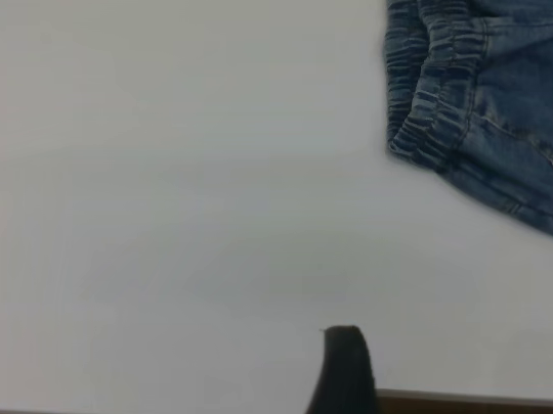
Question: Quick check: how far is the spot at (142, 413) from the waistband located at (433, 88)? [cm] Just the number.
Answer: 31.1

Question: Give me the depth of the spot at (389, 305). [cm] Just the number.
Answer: 40.9

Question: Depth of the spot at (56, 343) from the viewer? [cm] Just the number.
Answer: 40.2

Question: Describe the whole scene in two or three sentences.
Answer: A blue denim garment with a gathered elastic edge lies on a plain, pale surface, partly cut off at the upper right. A dark, blurry shape, probably part of the gripper, pokes in from the bottom edge. The rest of the surface is bare, with a brown strip visible at the lower right.

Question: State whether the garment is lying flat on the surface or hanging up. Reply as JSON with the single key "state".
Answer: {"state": "lying flat"}

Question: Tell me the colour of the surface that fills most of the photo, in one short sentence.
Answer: The surface is a pale greyish white.

